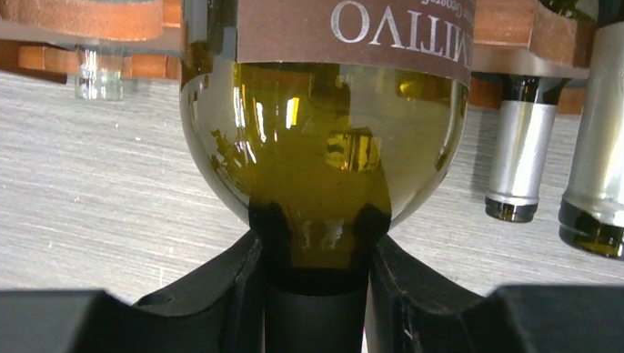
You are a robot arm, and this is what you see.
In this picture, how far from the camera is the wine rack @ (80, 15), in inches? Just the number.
6.4
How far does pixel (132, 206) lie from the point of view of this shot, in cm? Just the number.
31.8
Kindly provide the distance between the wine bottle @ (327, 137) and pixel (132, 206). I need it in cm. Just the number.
27.4
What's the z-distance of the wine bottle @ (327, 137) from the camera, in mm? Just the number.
88
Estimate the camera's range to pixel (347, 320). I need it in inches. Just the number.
4.2
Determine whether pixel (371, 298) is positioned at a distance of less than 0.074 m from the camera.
nope
